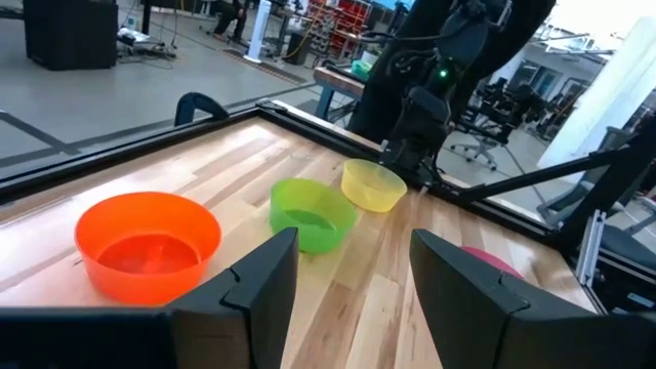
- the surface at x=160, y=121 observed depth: 254 centimeters
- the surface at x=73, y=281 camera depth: 28 centimeters
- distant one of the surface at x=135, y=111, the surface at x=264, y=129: The surface at x=135, y=111
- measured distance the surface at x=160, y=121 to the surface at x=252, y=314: 285 centimeters
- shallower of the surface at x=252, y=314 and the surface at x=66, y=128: The surface at x=252, y=314
